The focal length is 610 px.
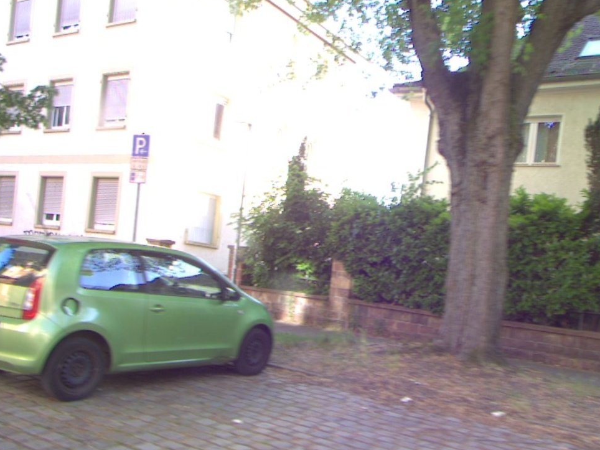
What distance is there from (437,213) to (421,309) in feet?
6.56

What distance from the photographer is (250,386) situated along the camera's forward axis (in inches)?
276

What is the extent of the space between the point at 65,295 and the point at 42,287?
0.20 metres

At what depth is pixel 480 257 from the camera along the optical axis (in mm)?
8362

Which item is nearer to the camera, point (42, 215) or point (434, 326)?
point (434, 326)

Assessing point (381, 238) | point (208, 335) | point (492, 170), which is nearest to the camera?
point (208, 335)

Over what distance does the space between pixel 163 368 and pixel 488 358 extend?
14.0 feet

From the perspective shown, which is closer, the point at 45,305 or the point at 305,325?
the point at 45,305

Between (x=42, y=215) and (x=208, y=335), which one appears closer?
(x=208, y=335)

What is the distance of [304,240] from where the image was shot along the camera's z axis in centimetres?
1444

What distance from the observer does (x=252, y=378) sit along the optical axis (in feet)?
24.5

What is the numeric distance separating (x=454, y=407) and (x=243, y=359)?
259 centimetres

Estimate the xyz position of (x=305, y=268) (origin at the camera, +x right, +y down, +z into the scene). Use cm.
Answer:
(15, 99, 1442)

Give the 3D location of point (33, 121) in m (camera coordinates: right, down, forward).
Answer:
(-3.29, -1.21, 8.21)

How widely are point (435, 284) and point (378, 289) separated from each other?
1.37 m

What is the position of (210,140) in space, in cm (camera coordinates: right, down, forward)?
(-276, -250, 1999)

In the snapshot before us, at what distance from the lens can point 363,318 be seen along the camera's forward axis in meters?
13.4

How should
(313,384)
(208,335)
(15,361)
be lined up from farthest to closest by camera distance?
1. (313,384)
2. (208,335)
3. (15,361)

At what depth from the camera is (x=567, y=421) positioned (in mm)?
6112

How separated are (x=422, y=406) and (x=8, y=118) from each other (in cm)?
610

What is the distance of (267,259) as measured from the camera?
15.0m

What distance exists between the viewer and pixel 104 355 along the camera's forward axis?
6.08 m

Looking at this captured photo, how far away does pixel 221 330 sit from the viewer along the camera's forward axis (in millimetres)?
7129
